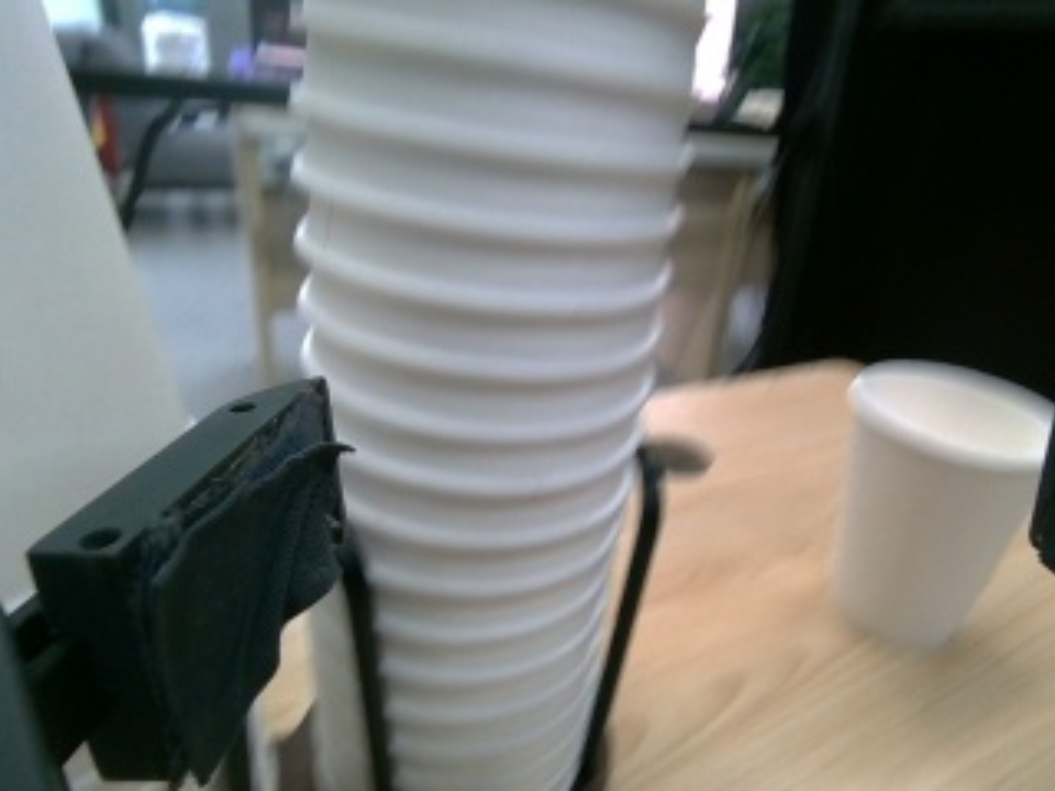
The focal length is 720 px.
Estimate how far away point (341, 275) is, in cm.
14.1
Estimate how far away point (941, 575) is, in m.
0.301
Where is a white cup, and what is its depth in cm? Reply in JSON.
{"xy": [911, 575], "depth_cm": 30.5}
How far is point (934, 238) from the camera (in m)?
1.343
